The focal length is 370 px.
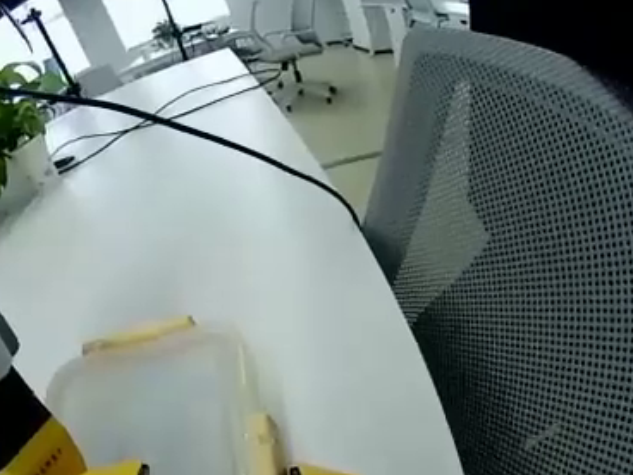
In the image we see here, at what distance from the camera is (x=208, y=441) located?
17.7 cm

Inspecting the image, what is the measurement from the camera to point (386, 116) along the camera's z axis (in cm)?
259.9

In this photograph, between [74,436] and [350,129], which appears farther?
[350,129]

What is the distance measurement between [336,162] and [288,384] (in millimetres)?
2040

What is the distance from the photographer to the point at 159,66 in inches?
108.29

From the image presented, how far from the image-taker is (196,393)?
0.669ft

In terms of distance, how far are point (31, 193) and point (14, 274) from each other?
299 millimetres

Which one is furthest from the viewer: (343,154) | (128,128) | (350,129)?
(350,129)

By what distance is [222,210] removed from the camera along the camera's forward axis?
37.0cm

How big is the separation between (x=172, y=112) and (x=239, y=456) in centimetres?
76.9

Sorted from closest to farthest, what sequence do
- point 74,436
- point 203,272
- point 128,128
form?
point 74,436
point 203,272
point 128,128

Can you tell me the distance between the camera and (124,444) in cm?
17.4

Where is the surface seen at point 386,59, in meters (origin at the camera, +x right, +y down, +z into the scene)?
(0.971, -2.186, 4.074)

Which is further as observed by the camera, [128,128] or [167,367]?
[128,128]

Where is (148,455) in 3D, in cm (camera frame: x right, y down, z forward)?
(-9.4, 12.8, 16.9)

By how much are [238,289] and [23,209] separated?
58.4 cm

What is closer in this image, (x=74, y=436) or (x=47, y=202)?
(x=74, y=436)

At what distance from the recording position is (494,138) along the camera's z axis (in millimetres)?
189

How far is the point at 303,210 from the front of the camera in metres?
0.35

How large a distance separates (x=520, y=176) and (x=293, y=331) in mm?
173

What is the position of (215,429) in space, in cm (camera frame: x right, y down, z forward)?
(-5.4, 11.0, 18.3)

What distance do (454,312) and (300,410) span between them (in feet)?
0.42

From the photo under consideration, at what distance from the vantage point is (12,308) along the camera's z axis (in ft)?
0.99
